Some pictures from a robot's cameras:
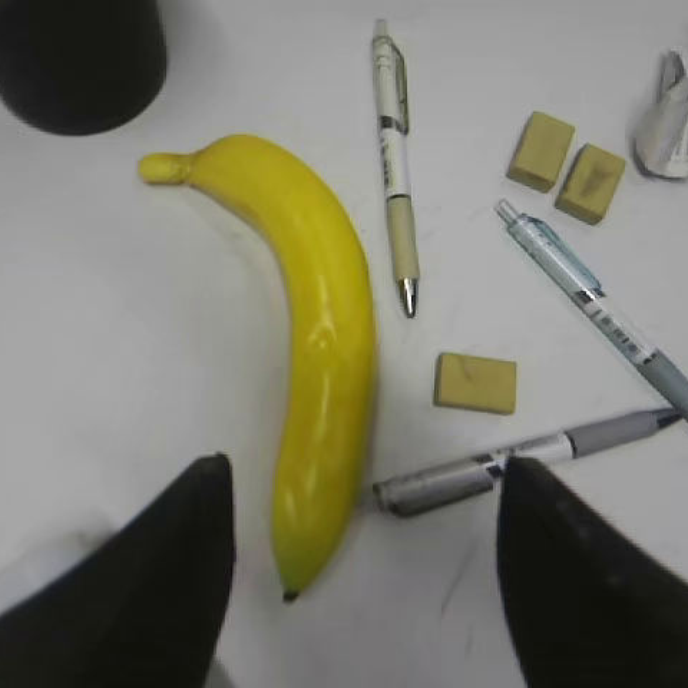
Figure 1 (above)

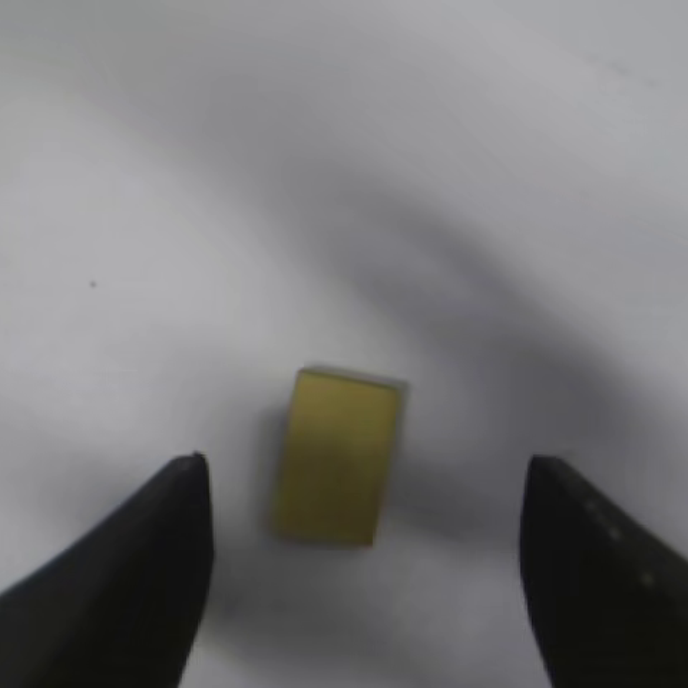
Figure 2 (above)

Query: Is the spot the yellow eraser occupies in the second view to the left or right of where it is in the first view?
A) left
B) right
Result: A
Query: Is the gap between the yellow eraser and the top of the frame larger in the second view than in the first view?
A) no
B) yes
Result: B
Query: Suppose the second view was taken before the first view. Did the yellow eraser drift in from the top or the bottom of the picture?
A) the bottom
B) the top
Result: A
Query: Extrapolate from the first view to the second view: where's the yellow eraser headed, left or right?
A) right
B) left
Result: B
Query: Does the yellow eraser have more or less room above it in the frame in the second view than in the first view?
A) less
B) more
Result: B
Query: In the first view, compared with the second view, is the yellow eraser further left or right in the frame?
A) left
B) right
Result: B
